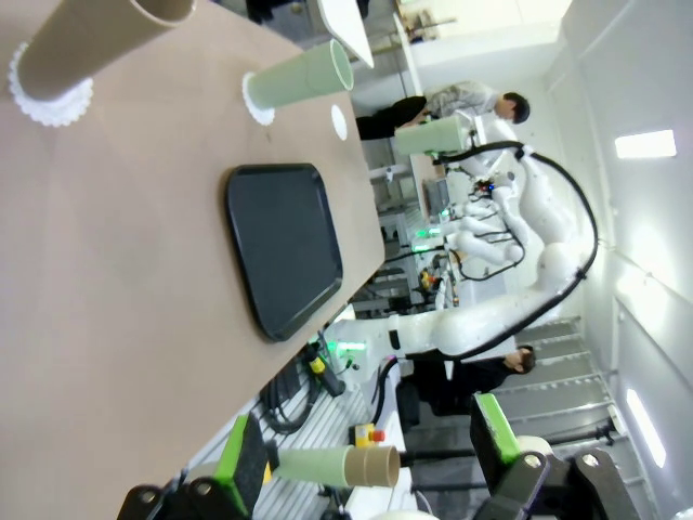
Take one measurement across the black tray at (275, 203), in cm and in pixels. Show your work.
True size ~ 26.4 cm
Opposite edges: (267, 164), (304, 324)
Size in the image = sqrt((304 - 267)**2 + (324 - 164)**2) = 164 px
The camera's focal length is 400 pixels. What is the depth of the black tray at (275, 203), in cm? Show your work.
Distance = focal length * true size / size in the image = 400 * 26.4 / 164 = 64.4 cm
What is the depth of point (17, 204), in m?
0.234
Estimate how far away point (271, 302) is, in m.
0.579
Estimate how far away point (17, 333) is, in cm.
22.3
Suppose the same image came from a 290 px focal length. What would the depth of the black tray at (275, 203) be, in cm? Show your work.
Distance = focal length * true size / size in the image = 290 * 26.4 / 164 = 46.7 cm
